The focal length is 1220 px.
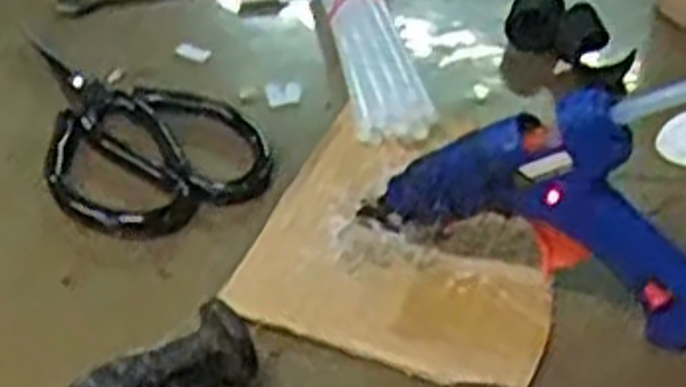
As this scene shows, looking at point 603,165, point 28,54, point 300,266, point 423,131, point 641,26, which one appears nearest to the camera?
point 603,165

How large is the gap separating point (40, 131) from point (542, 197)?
0.26 m

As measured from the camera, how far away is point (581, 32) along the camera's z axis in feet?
2.16

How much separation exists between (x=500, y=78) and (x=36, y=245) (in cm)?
27.3

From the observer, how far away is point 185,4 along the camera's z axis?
2.319ft

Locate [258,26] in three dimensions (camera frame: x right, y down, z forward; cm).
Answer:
(-4.8, -9.4, 68.6)

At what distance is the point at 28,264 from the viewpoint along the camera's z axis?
1.711 feet

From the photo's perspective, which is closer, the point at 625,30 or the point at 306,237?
the point at 306,237

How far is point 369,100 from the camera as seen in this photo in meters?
0.59

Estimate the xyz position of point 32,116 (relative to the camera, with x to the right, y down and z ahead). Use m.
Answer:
(-0.156, -0.039, 0.604)

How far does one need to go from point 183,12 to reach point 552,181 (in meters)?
0.30

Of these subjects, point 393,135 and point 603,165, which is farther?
point 393,135

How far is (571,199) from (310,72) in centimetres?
20.8

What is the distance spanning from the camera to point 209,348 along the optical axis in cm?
44.6

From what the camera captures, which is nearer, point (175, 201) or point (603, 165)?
point (603, 165)

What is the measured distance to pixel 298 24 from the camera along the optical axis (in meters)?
0.68

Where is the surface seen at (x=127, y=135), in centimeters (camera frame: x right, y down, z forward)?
(-10.5, -2.8, 58.9)

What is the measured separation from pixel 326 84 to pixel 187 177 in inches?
4.11

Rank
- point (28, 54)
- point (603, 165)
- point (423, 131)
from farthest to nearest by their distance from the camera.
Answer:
point (28, 54) → point (423, 131) → point (603, 165)

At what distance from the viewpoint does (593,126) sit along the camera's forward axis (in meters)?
0.46

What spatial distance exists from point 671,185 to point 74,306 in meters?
0.29

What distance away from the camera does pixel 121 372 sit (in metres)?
0.43

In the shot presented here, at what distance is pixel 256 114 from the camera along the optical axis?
62.1 cm
